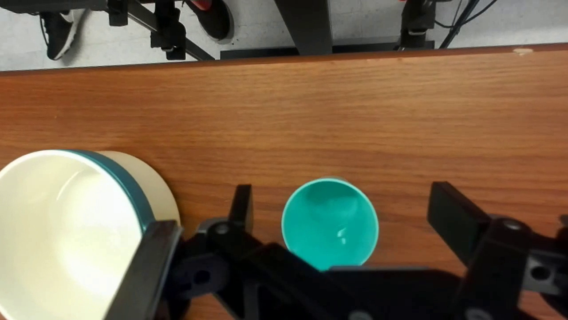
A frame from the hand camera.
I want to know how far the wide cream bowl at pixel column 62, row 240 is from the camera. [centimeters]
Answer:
26.6 centimeters
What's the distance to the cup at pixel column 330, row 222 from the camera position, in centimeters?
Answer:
21.4 centimeters
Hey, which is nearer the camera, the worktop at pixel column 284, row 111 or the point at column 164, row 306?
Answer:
The point at column 164, row 306
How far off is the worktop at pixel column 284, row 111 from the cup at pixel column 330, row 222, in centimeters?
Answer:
8.7 centimeters
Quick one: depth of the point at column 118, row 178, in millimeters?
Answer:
204 millimeters
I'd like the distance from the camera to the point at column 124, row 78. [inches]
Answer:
10.2 inches
